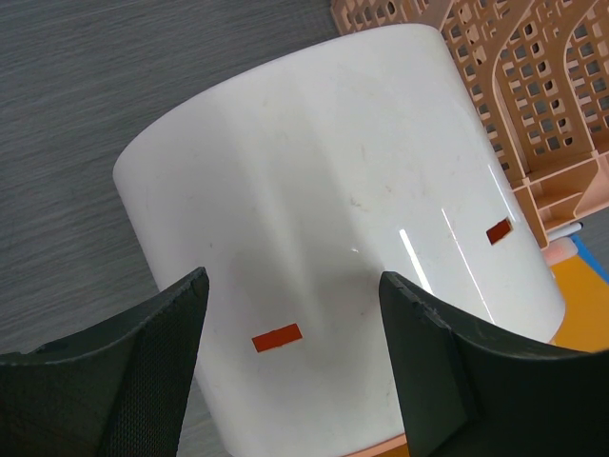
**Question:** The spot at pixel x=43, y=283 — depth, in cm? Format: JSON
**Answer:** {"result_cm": 36.5}

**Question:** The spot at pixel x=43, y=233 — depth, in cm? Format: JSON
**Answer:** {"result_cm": 36.7}

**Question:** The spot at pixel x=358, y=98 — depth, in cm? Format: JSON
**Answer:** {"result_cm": 15.8}

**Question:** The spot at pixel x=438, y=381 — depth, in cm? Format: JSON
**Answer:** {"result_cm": 9.1}

